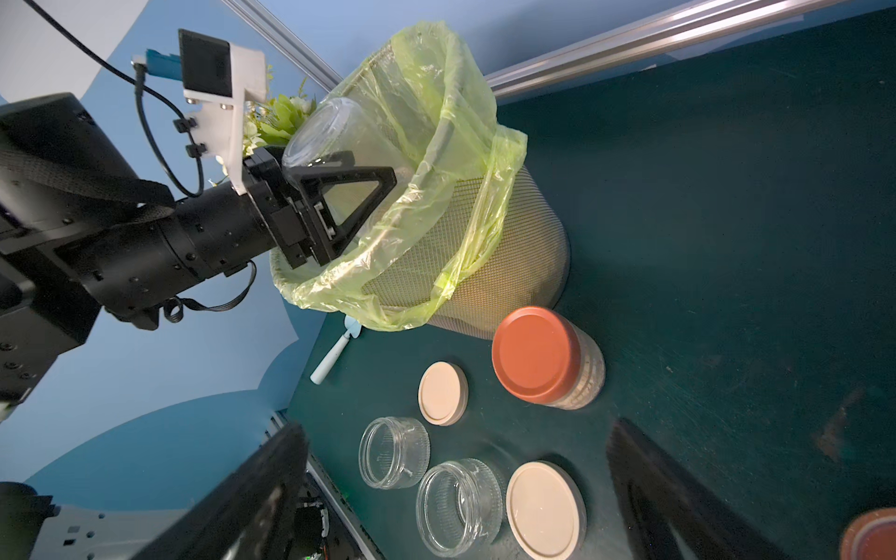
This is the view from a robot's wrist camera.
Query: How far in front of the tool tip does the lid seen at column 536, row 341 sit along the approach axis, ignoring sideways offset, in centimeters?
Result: around 17.1cm
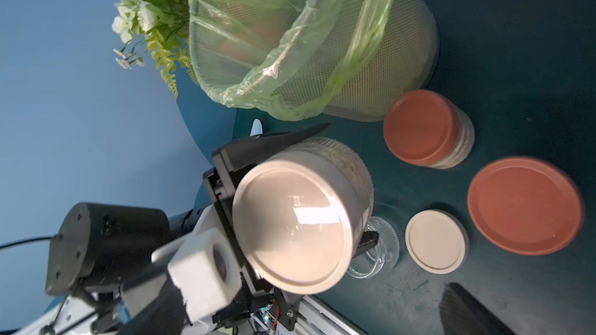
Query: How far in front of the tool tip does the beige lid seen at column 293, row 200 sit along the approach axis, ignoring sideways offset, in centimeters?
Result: around 6.2cm
